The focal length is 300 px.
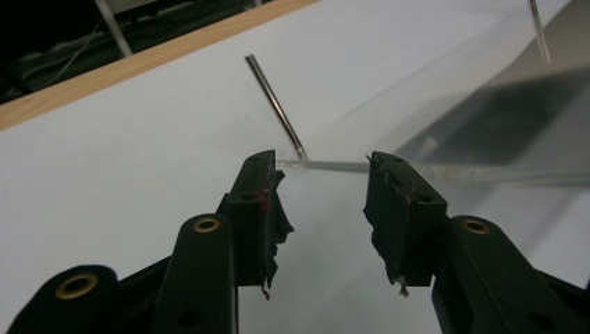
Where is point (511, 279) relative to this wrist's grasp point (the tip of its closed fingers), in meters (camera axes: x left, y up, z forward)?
(-0.030, -0.019, -0.056)

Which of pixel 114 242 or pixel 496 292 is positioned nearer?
pixel 496 292

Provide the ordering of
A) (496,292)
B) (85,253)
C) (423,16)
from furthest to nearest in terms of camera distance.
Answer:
(423,16) → (85,253) → (496,292)

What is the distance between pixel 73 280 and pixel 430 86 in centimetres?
25.8

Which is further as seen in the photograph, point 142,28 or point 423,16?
point 142,28

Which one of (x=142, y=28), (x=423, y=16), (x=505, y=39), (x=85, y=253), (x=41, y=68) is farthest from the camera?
(x=142, y=28)

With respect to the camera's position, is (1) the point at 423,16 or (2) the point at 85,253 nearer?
(2) the point at 85,253

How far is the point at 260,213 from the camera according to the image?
0.253 feet

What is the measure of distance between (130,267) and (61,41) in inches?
77.58

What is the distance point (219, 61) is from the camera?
0.295 m

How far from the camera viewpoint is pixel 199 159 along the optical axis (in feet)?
0.694

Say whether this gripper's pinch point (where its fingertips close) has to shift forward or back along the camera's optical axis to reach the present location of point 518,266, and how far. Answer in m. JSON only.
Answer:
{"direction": "back", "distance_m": 0.053}

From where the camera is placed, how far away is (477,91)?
238mm

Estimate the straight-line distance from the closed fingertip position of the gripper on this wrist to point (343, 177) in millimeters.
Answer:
83

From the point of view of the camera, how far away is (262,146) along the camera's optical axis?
0.706 feet

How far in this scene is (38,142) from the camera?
236 millimetres

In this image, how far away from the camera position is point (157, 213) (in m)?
0.184

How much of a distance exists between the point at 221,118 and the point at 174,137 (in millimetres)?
38

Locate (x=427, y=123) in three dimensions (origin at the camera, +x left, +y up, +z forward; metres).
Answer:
(-0.096, 0.032, 0.218)

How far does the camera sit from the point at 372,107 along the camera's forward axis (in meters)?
0.234

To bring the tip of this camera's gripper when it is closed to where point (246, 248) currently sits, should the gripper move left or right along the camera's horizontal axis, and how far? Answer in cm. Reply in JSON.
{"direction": "left", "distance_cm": 2.2}

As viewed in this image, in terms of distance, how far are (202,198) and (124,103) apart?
0.138 m

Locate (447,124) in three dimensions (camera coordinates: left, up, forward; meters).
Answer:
(-0.109, 0.031, 0.216)

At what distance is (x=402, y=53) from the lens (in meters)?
0.281

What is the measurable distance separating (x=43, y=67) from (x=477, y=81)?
1.991m

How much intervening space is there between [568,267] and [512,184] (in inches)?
2.01

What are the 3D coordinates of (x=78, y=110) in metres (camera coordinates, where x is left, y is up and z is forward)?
(0.188, 0.049, 0.260)
